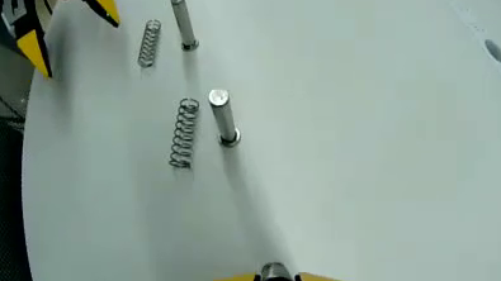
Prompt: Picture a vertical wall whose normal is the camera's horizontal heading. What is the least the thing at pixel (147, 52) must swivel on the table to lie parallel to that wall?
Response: 86 deg

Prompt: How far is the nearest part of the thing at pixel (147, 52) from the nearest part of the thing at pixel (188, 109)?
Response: 5.4 cm

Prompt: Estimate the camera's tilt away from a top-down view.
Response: 22 deg

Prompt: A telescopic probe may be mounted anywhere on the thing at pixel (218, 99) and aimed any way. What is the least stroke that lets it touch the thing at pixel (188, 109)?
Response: 2.1 cm

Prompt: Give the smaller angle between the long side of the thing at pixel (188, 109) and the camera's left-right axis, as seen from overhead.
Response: 86 deg

